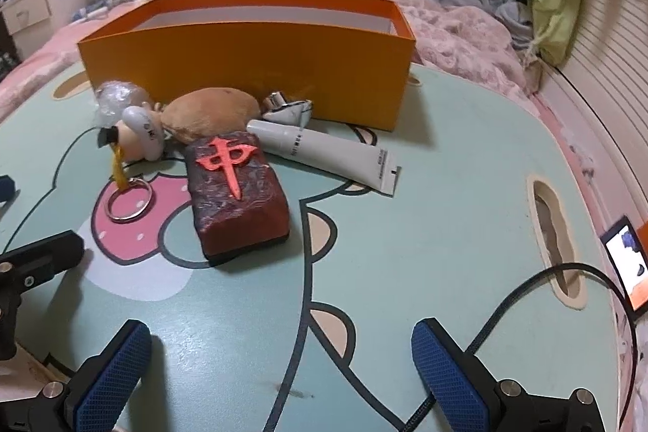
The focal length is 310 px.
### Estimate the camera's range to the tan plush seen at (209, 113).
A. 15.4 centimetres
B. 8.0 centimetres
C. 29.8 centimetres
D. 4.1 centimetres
A

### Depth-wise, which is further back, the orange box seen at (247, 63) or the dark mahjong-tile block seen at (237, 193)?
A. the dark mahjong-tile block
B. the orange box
B

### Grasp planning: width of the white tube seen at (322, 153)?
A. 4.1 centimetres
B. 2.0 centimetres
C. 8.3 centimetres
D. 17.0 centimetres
B

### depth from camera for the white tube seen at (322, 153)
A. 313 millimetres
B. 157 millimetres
B

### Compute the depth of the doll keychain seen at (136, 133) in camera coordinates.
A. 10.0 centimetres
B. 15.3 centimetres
B

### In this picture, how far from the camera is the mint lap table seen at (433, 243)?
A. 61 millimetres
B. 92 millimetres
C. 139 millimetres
C

